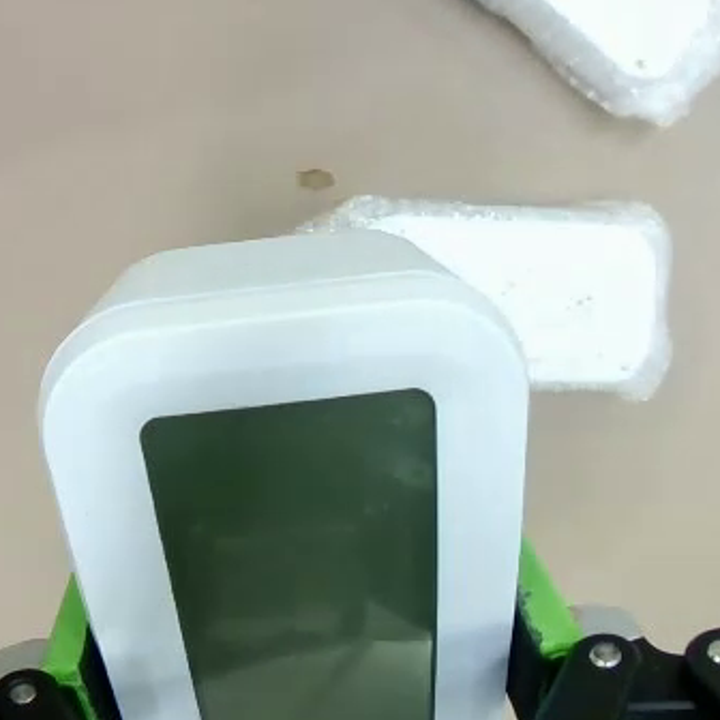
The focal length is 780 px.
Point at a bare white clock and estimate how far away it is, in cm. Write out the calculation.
Position in the image: (294, 504)
Opposite edges: (67, 537), (519, 520)
Size in the image = sqrt((519 - 67)^2 + (537 - 520)^2) = 452 px
True size: about 6.6 cm
Depth = focal length * true size / size in the image = 780 * 6.6 / 452 = 11.4 cm
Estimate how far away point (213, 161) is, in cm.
36.8
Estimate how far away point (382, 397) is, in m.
0.101
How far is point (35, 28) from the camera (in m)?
0.360
